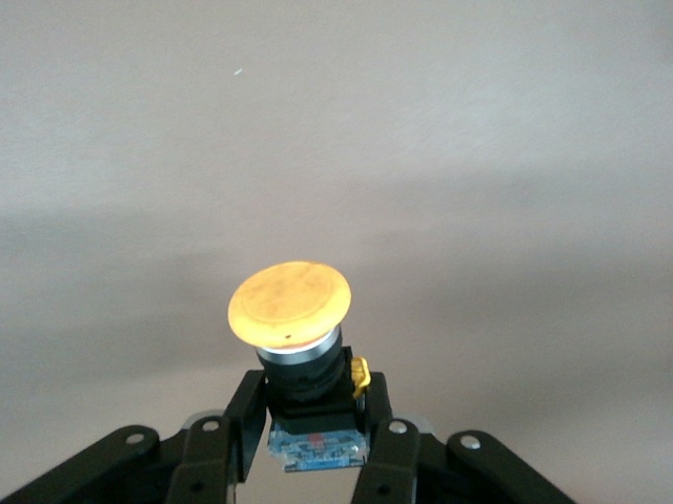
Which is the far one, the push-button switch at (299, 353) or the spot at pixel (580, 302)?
The spot at pixel (580, 302).
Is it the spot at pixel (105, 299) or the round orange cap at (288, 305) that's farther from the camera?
The spot at pixel (105, 299).
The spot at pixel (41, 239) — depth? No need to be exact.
267 mm.
